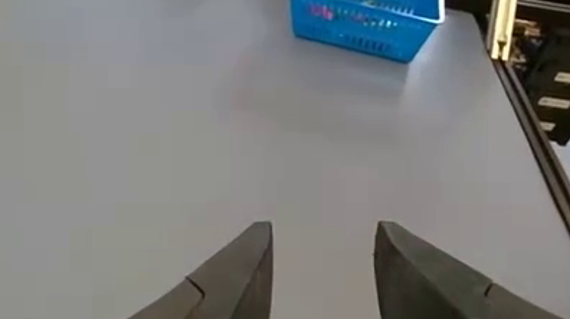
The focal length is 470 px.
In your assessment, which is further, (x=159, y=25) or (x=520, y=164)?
(x=159, y=25)

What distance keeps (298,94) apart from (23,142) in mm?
222

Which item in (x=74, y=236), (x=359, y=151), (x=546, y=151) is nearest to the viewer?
(x=74, y=236)

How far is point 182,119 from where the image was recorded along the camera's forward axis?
14.70 inches

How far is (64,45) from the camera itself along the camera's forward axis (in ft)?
1.38

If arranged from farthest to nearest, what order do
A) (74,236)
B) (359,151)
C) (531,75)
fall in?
(531,75) → (359,151) → (74,236)

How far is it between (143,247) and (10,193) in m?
0.10

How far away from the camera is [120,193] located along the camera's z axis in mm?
314

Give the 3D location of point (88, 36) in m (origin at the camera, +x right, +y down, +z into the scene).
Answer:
(-0.184, -0.115, 0.435)

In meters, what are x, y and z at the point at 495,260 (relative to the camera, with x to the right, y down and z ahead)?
(0.144, 0.069, 0.317)

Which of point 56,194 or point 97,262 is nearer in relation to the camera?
point 97,262

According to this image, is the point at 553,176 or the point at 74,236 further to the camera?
the point at 553,176

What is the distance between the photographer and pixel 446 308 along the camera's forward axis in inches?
2.71

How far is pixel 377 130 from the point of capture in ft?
1.30

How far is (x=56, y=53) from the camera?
1.350 feet

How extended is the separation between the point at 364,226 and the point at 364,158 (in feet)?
0.22

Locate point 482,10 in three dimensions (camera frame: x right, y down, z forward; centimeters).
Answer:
(24.0, -18.1, 56.9)

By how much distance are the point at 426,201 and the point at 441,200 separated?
0.01 metres

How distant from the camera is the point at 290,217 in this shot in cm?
31.9

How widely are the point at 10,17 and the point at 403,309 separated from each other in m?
0.48

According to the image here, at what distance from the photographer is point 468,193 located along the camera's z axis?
14.14 inches

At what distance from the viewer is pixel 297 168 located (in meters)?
0.35

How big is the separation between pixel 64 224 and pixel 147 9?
0.900ft
